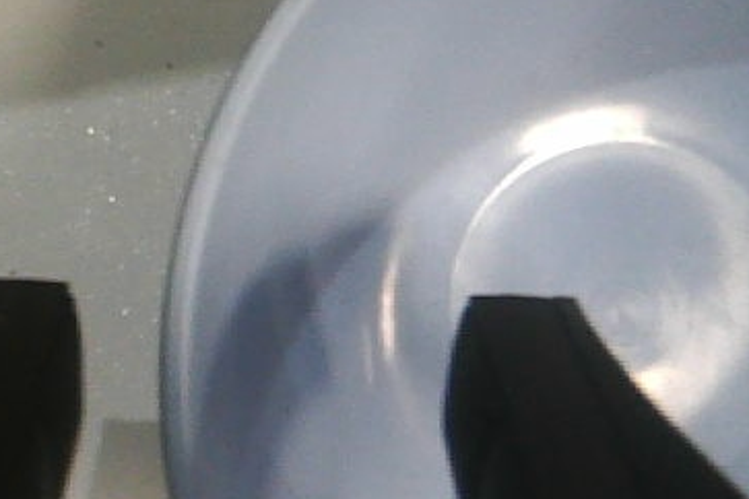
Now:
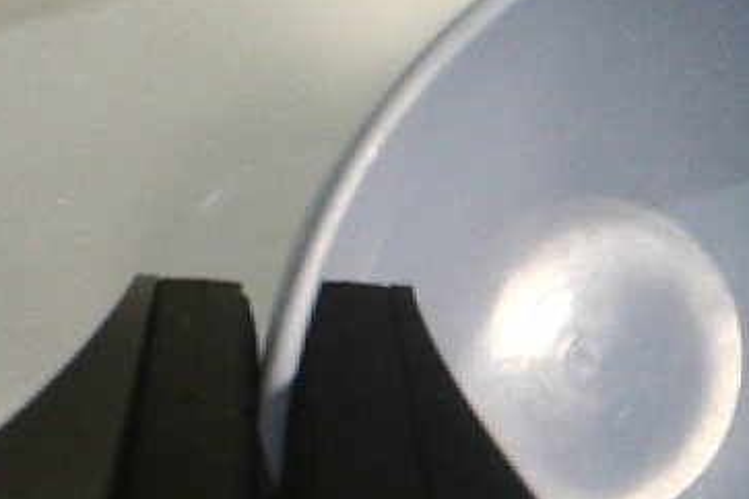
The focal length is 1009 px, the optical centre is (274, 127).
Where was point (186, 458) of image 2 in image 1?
on the gripper
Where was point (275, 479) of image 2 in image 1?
on the gripper
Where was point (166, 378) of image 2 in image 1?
on the gripper
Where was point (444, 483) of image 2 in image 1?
on the gripper
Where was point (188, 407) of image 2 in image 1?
on the gripper
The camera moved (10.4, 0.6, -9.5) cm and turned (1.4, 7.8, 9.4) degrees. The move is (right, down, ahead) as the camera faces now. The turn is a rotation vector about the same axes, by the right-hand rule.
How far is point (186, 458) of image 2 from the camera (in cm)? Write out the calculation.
Match in image 1: it moves with the camera, so can't triangulate
Estimated depth ≈ 8.6 cm
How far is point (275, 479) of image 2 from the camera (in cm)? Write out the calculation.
Match in image 1: it moves with the camera, so can't triangulate
Estimated depth ≈ 9.5 cm
